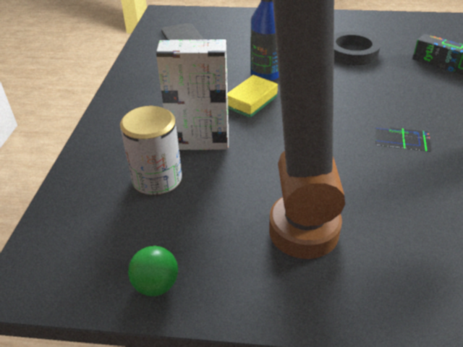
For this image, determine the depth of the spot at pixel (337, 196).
52.3cm
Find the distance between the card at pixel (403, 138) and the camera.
76.9cm
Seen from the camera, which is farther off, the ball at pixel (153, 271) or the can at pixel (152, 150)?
the can
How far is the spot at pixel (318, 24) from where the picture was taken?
40.4cm
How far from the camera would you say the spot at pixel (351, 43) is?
102.2cm
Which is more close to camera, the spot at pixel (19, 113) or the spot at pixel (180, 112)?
the spot at pixel (180, 112)
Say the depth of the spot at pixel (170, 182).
67.1cm
